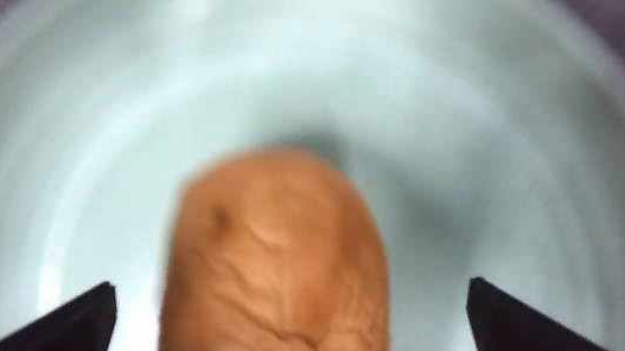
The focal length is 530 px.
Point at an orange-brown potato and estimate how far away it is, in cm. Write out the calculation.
Location: (273, 345)
Opposite edges: (164, 302), (387, 302)
Size in the image = 387 - 164 = 223 px
True size ~ 4.4 cm
Depth = focal length * true size / size in the image = 530 * 4.4 / 223 = 10.5 cm
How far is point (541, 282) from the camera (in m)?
0.138
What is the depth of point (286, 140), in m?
0.143
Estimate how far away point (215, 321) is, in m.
0.100
